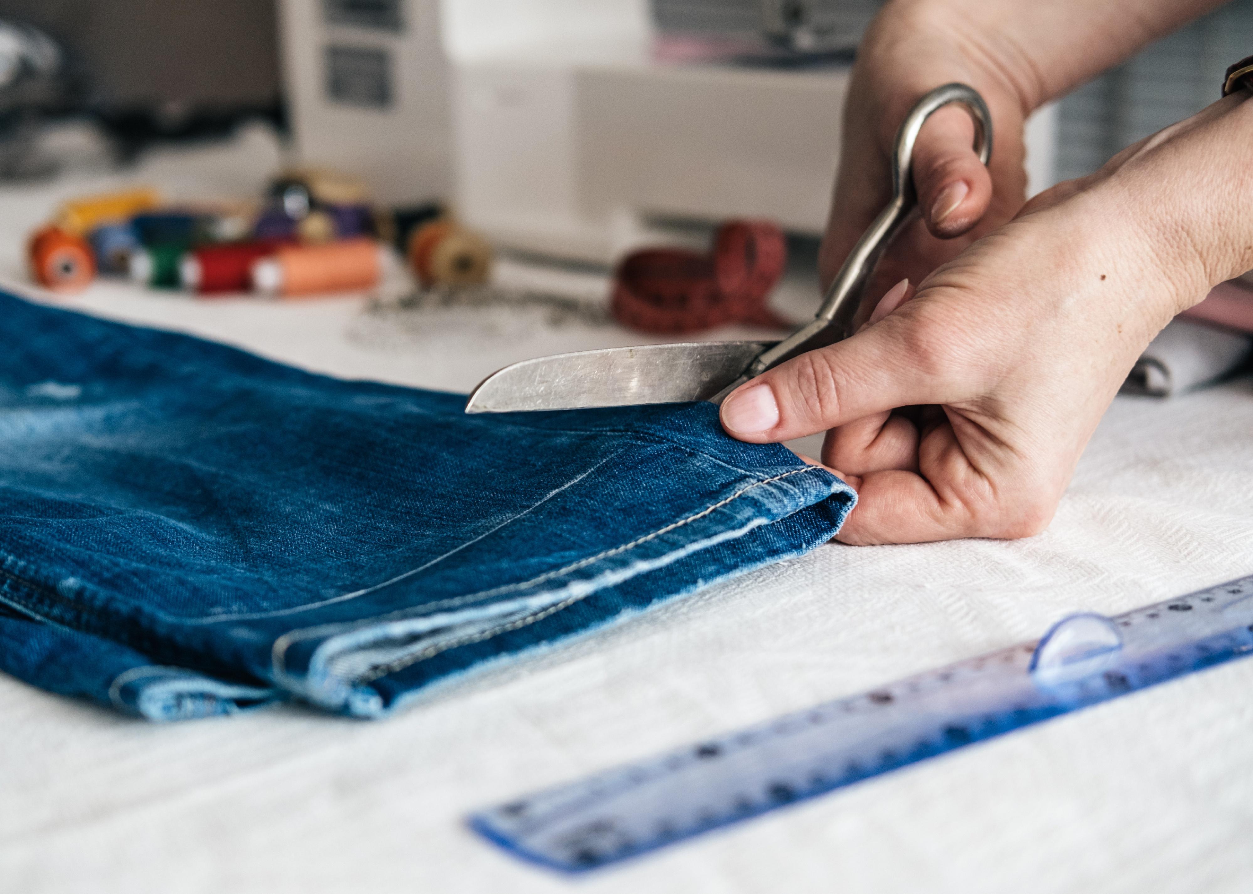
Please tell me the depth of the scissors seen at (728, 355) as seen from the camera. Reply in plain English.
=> The scissors seen at (728, 355) is at a depth of 59.3 cm.
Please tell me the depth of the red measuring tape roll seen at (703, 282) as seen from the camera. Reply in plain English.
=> The red measuring tape roll seen at (703, 282) is at a depth of 88.0 cm.
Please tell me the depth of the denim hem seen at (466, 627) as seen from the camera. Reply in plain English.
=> The denim hem seen at (466, 627) is at a depth of 51.0 cm.
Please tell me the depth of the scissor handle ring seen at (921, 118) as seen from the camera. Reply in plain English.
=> The scissor handle ring seen at (921, 118) is at a depth of 64.1 cm.
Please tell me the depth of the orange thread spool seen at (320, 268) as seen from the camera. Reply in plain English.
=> The orange thread spool seen at (320, 268) is at a depth of 98.5 cm.
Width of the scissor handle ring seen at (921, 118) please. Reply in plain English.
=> The estimated width of the scissor handle ring seen at (921, 118) is 4.0 cm.
